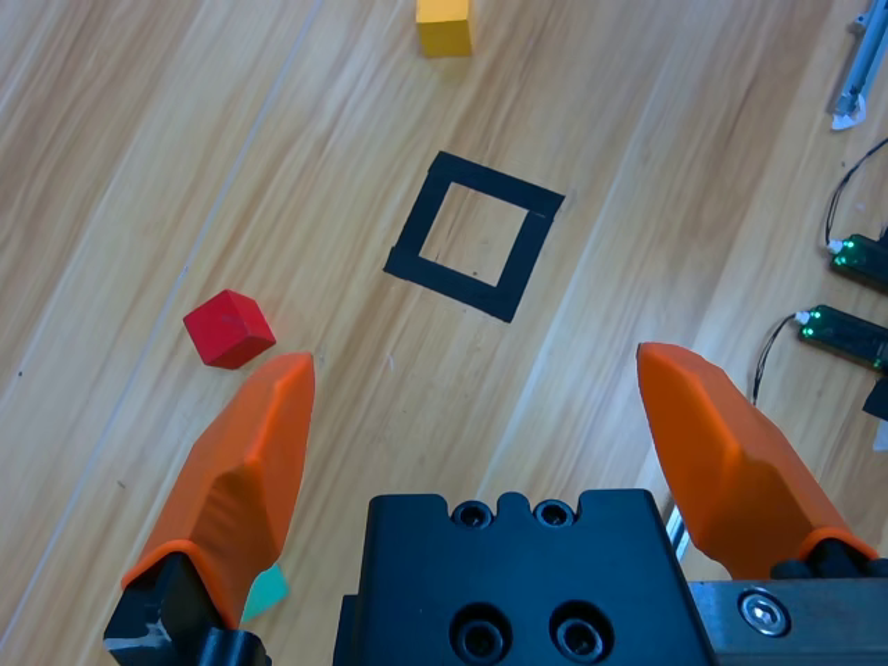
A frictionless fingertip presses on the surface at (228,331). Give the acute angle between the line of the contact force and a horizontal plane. About 86°.
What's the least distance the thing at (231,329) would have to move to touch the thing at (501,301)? About 9.3 cm.
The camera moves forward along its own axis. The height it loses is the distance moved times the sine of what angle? About 77°.
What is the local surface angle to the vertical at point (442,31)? About 0°.
